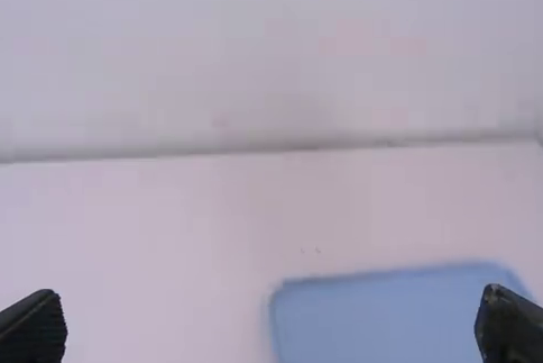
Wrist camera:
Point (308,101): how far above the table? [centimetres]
~6.4cm
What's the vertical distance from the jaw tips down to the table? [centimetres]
~30.3cm
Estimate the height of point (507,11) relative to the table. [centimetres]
~19.3cm
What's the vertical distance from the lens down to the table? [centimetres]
~39.1cm
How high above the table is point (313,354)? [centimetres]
~0.0cm
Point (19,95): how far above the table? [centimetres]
~8.1cm
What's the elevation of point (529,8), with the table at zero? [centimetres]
~19.7cm
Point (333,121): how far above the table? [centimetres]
~3.0cm
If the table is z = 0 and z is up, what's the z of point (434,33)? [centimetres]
~16.1cm
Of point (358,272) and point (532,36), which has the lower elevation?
point (358,272)
